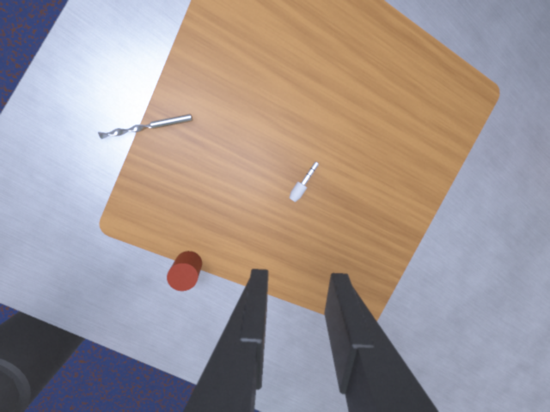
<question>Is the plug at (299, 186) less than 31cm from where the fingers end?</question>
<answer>Yes</answer>
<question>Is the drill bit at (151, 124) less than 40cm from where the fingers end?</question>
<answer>Yes</answer>
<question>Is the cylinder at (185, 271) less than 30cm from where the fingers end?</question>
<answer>Yes</answer>
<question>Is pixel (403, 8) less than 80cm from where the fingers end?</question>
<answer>Yes</answer>
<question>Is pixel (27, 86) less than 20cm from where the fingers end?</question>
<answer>No</answer>
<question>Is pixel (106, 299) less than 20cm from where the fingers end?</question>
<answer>No</answer>
